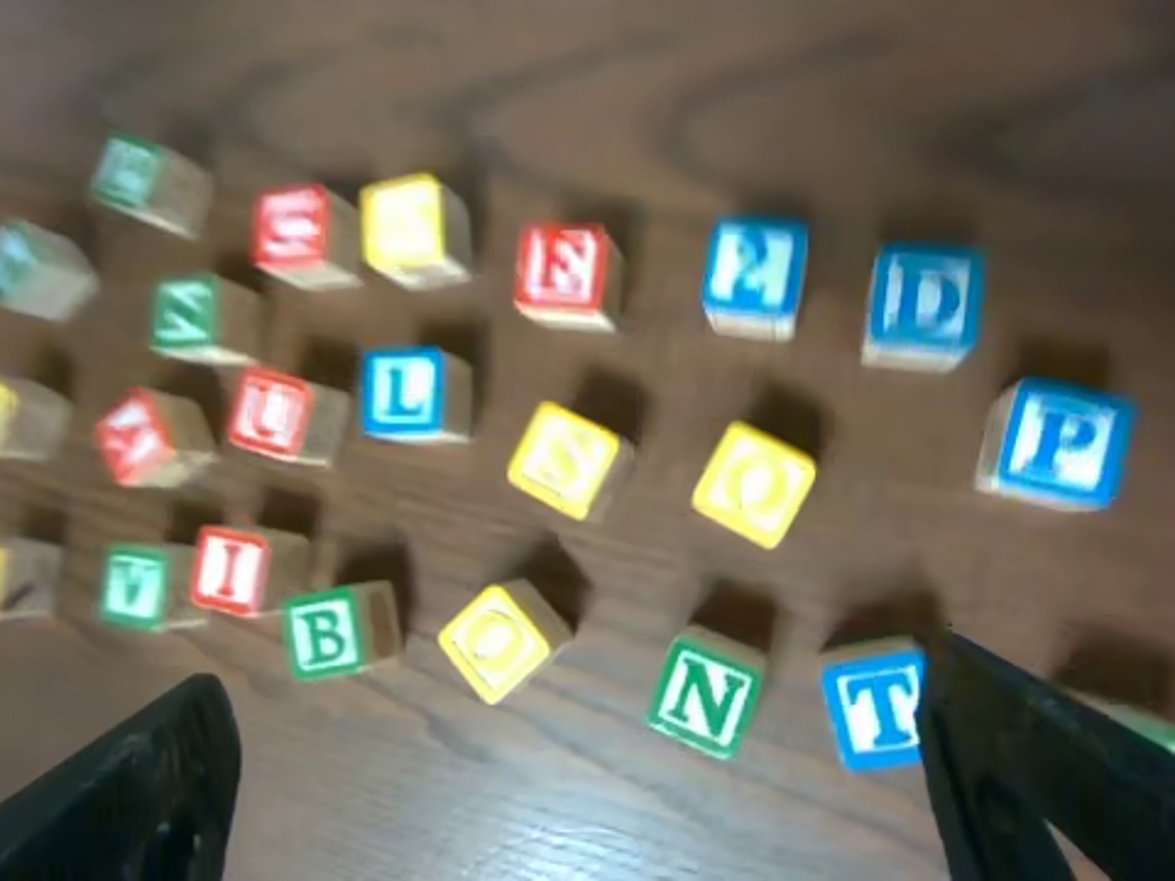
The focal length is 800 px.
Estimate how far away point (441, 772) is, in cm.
29.8
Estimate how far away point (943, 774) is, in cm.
9.1
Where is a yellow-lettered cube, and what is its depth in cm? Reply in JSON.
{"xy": [760, 475], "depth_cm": 24.7}
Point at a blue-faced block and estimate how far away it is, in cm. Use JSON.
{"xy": [752, 282], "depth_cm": 25.4}
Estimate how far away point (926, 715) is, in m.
0.096
